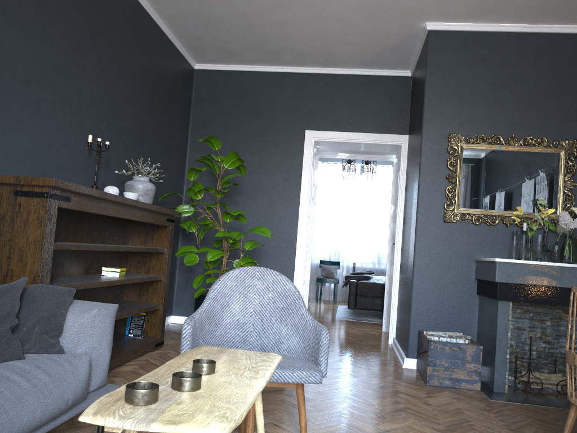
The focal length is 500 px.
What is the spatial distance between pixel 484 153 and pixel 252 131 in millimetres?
2577

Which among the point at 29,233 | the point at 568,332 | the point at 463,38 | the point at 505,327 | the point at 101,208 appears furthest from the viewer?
the point at 463,38

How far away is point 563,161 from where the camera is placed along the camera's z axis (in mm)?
4178

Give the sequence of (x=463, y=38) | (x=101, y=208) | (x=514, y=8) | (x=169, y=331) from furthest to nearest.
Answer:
1. (x=169, y=331)
2. (x=463, y=38)
3. (x=514, y=8)
4. (x=101, y=208)

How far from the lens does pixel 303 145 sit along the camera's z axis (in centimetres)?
564

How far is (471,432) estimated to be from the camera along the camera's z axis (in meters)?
2.72

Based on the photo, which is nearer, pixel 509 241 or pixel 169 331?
pixel 509 241

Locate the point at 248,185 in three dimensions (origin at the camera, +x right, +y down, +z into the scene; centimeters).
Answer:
(-45, -45, 569)

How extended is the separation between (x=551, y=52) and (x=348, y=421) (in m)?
3.55

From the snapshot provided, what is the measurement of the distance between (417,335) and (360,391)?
110 centimetres

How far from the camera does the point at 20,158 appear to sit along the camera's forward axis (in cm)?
292

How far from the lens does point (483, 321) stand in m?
4.03

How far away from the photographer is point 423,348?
3913 mm

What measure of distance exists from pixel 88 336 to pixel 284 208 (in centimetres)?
362

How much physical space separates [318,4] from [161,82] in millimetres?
1711

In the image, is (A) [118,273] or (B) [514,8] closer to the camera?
(A) [118,273]

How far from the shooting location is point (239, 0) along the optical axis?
426 centimetres

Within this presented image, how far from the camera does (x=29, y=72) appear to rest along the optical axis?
116 inches

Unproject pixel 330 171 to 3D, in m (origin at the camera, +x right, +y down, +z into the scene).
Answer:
(0.85, -1.07, 10.17)

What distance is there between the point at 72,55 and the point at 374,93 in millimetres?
3284

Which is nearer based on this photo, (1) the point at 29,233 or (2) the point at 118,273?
(1) the point at 29,233

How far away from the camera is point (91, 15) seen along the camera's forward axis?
3.57m

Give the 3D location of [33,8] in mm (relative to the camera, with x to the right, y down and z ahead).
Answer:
(-1504, -1276, 2948)
